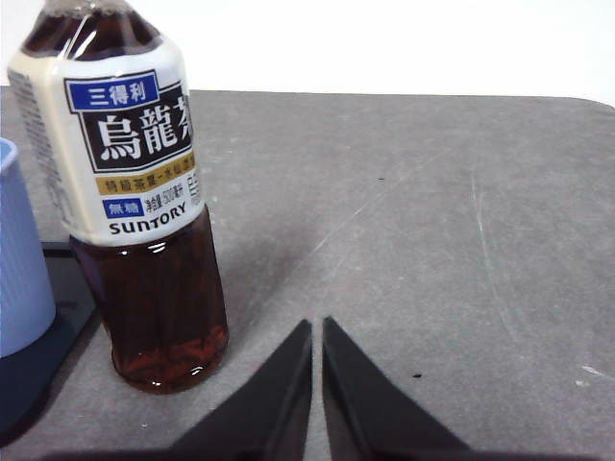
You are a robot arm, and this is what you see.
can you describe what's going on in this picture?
a bottle of suntory oolong tea with a mostly white label stands on a grey speckled surface at the left. next to it, cut off by the left edge, are a light blue cylindrical object and something flat and dark blue. the rest of the surface is mostly empty, with dark gripper fingers poking in from the bottom.
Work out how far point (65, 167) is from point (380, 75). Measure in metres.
Approx. 0.579 metres
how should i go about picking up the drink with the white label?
grip it gently around the middle and keep it upright so it doesn't squash or tip over.
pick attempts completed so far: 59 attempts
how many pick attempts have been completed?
59 pick attempts have been completed so far.
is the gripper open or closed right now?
it looks closed
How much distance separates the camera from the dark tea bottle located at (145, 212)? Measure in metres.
Approx. 0.176 metres
